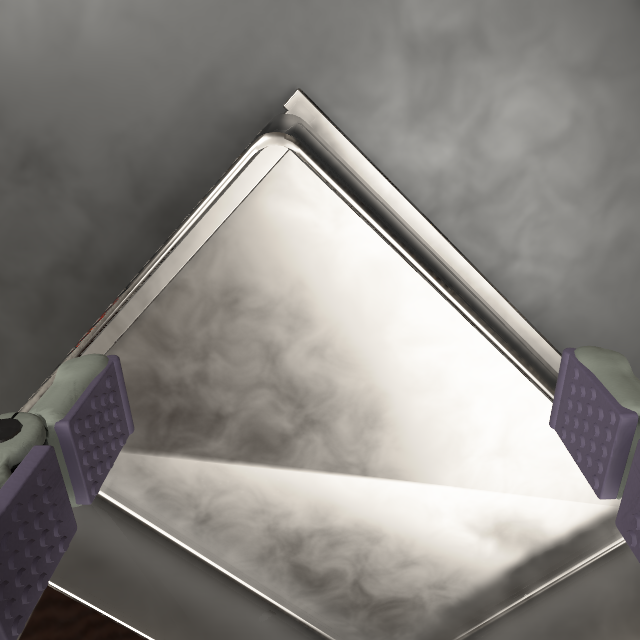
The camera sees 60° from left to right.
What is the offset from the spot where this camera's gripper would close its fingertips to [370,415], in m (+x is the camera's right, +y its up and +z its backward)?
(0.050, -0.086, -0.459)

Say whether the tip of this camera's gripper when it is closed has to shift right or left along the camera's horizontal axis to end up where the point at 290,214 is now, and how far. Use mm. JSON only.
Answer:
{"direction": "left", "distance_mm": 32}

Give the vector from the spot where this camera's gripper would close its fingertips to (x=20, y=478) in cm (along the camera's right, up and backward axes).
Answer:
(-5.7, -1.0, 4.3)

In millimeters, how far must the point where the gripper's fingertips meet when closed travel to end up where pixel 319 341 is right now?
420

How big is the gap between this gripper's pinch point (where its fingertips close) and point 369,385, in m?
0.447

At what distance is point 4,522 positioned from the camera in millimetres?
89

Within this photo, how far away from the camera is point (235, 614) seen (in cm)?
67.5

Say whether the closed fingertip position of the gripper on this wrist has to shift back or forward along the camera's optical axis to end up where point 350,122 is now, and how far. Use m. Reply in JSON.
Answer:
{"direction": "forward", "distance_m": 0.335}

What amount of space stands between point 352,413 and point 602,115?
365 mm

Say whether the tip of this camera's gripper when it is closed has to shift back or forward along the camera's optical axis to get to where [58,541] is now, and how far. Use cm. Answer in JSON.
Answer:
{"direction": "back", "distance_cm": 3.3}

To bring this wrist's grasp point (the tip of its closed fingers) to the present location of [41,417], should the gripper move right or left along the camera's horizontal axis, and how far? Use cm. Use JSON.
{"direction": "left", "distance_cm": 6.1}

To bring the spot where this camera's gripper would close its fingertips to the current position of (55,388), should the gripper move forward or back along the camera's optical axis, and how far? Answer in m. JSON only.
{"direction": "back", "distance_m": 0.017}

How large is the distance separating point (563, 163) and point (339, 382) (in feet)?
0.970

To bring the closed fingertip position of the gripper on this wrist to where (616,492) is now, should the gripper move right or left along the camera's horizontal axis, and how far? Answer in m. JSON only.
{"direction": "right", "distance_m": 0.057}

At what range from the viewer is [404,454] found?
0.620 metres

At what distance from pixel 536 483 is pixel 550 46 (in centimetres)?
45.5

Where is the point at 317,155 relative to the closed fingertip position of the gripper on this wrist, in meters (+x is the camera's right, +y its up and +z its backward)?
(-0.007, 0.129, -0.237)

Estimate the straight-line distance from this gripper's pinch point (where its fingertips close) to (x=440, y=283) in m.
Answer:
0.276

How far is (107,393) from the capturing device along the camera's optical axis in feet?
0.420

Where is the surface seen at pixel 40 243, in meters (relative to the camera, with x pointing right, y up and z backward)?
(-0.265, 0.073, -0.525)
